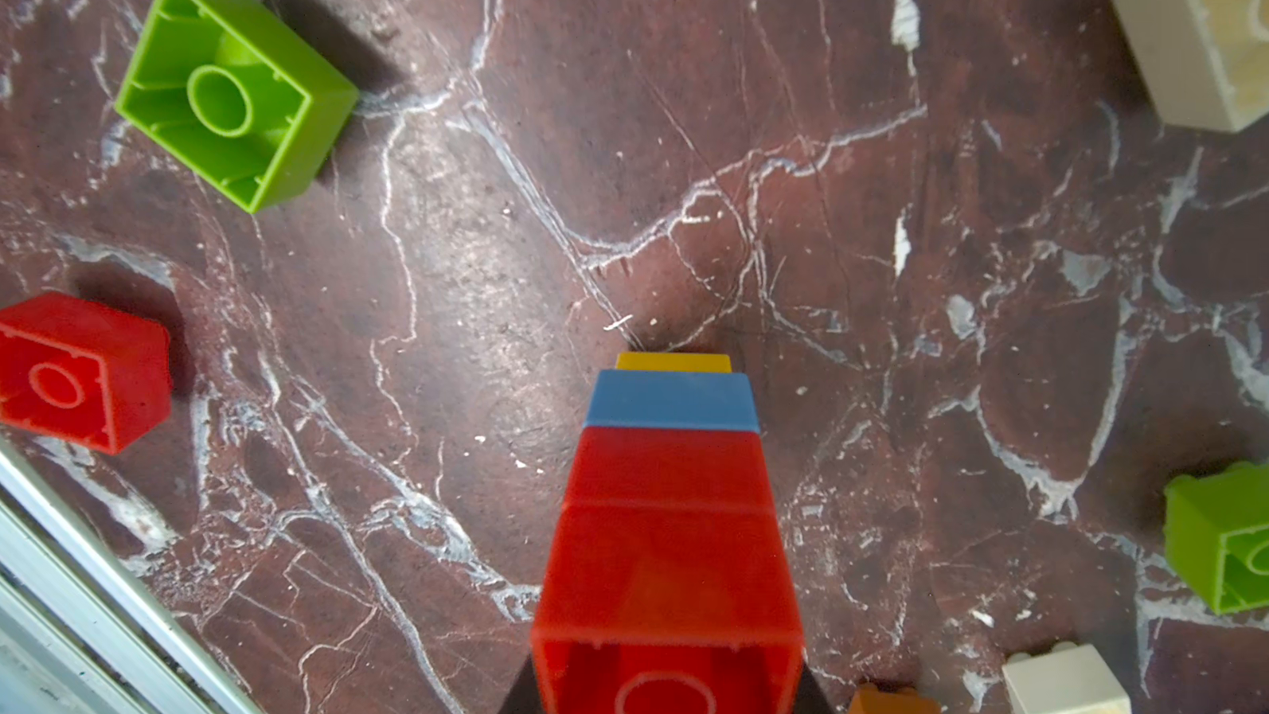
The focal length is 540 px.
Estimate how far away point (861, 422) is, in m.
0.166
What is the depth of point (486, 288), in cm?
15.3
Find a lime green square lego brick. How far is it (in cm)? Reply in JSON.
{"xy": [230, 94], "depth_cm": 11.8}
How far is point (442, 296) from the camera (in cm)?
15.5
